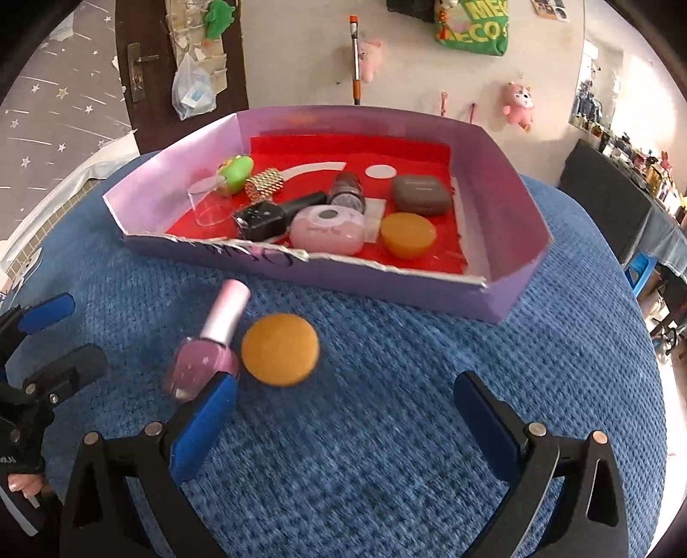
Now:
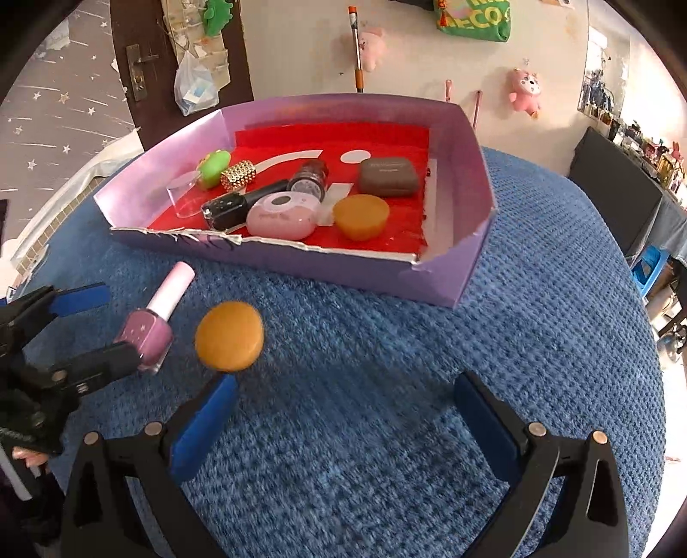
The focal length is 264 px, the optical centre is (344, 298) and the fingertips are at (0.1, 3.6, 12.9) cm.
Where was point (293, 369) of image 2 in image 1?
[366, 390]
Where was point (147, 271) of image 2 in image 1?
[168, 283]
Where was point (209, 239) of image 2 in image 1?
[264, 253]
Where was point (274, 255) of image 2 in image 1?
[336, 272]
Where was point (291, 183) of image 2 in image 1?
[332, 197]
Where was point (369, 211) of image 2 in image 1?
[421, 230]
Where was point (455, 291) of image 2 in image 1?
[505, 309]
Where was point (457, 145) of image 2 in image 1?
[482, 166]
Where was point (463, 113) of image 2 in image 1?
[486, 134]
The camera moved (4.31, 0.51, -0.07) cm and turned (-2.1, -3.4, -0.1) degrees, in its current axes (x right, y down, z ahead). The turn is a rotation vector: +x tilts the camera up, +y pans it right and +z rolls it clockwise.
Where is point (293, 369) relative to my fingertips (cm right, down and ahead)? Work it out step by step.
Match in image 1: (366, 390)
Lens distortion: small
Without the rotation = (366, 390) rotated by (2.1, 3.4, 0.1) degrees = (381, 380)
Shift in x = 381 - 293 = 88 px
Pixels from centre = 381 - 344 = 37 px
Depth = (focal length * move right - pixels from centre * move ahead) / shift = (264 * 4.31 - 37 * (-0.07)) / 88 = (1137.84 - (-2.59)) / 88 = 1140.43 / 88 = 13.0 cm
Right of the camera ~ -2.6 cm
Down from the camera ~ 3.7 cm
Offset = (right, down, depth) - fingertips = (-2.6, 3.7, 13.0) - (0.1, 3.6, 12.9) = (-2.7, 0.1, 0.1) cm
Would closing now pinch that exact spot? maybe
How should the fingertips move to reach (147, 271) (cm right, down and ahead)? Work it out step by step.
Match in image 1: (168, 283)
Lens distortion: too large to triangulate
Depth ~ 17.7 cm
Right of the camera ~ -16.7 cm
Down from the camera ~ -2.2 cm
Offset = (right, down, depth) - fingertips = (-16.7, -2.2, 17.7) - (0.1, 3.6, 12.9) = (-16.8, -5.8, 4.8) cm
Would closing now pinch that exact spot? no
